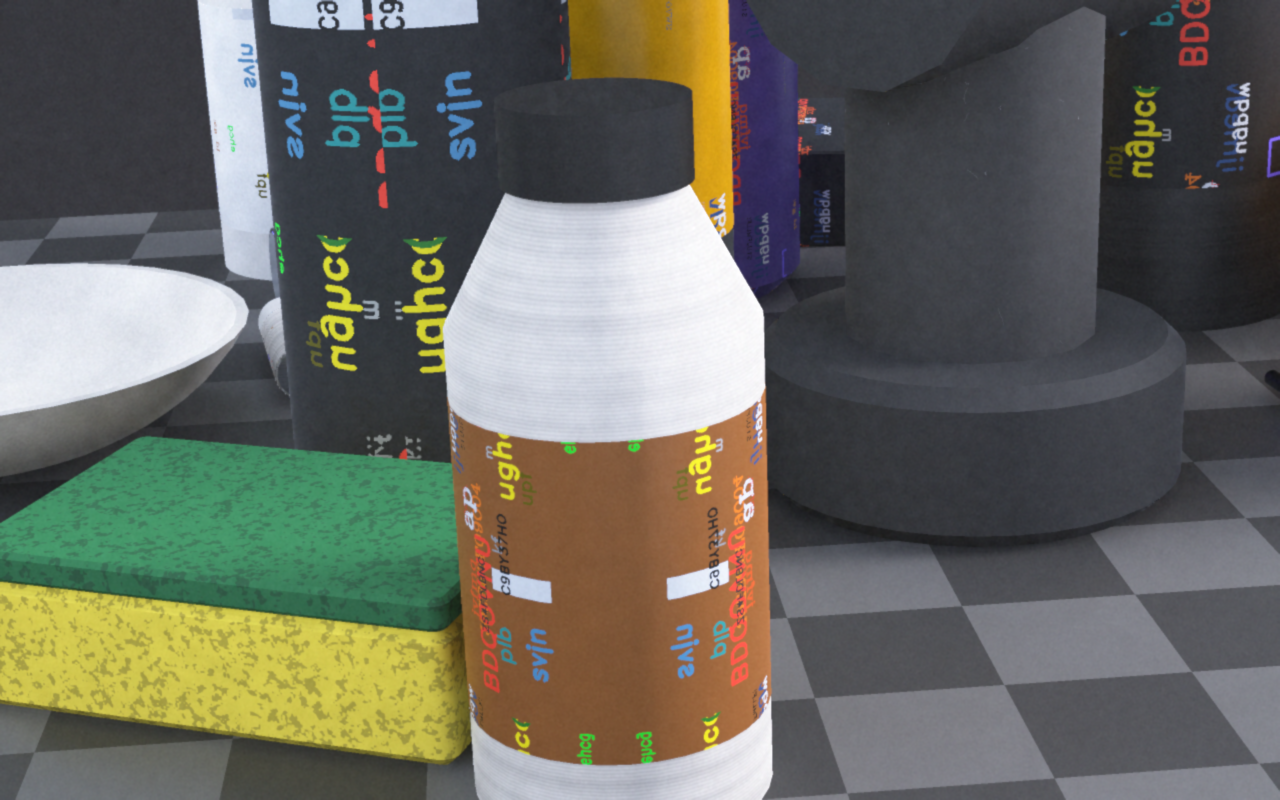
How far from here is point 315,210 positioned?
43.4 cm

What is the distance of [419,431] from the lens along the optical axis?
17.41 inches

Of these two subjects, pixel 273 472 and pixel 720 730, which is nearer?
pixel 720 730

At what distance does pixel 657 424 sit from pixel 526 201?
0.127ft

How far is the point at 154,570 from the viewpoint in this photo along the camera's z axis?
0.365 metres

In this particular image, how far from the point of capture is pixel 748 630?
0.332 m

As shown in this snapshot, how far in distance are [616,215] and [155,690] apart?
0.130 meters

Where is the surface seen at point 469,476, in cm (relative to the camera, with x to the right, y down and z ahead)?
(-2.6, 1.2, 32.4)

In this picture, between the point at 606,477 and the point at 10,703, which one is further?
the point at 10,703

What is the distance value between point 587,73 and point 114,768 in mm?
214

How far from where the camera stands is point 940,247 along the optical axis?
438 millimetres

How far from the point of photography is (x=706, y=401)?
31.3 centimetres

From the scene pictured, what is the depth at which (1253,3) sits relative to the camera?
1.802 feet

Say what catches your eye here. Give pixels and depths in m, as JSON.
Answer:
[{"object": "sponge", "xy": [244, 598], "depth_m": 0.360}]

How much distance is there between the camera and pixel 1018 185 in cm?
43.2

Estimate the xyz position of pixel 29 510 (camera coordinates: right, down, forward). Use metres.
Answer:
(-0.114, 0.021, 0.394)

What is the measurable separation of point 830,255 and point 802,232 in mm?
14

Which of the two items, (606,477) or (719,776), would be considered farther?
(719,776)
